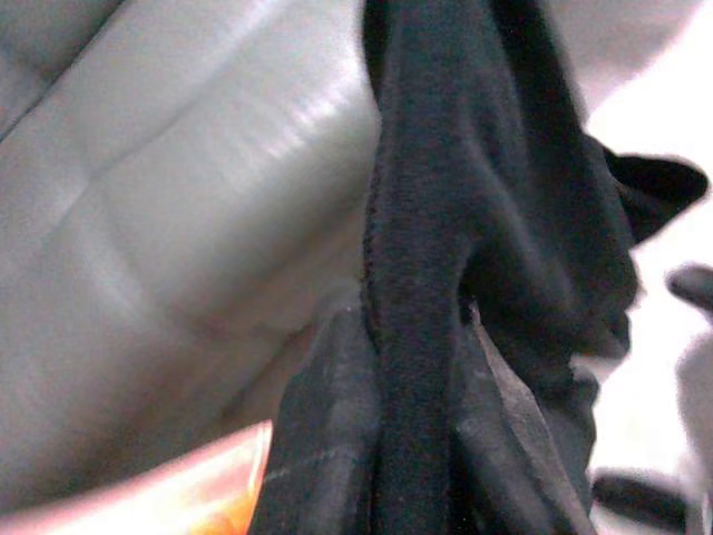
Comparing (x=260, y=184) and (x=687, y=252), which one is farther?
(x=687, y=252)

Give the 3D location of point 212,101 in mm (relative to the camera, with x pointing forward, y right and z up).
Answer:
(512, -170, 189)

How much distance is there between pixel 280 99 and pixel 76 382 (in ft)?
1.192

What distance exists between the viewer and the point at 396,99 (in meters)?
0.065

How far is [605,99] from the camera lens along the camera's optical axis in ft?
2.488

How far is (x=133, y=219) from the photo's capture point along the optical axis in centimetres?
50.0

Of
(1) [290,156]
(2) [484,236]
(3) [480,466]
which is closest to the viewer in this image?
(3) [480,466]

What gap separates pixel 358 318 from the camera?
74 mm

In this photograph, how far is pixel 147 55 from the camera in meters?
0.597

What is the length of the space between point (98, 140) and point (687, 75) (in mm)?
895

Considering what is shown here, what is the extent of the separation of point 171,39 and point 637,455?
83.3 centimetres

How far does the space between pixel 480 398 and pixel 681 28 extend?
948mm

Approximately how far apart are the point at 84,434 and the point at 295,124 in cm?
39.5

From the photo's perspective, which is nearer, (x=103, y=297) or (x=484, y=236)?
(x=484, y=236)

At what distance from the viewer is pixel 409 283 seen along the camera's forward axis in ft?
0.200

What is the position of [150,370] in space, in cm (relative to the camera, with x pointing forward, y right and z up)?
(47.6, -22.4, -11.0)

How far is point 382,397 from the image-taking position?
0.199 feet

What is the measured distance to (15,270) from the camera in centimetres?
56.6

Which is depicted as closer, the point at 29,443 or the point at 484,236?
the point at 484,236

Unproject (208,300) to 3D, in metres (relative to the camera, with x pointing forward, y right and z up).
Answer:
(0.473, -0.160, -0.035)

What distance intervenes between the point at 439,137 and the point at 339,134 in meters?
0.408

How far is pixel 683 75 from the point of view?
723mm

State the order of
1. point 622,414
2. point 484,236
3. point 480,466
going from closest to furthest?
1. point 480,466
2. point 484,236
3. point 622,414
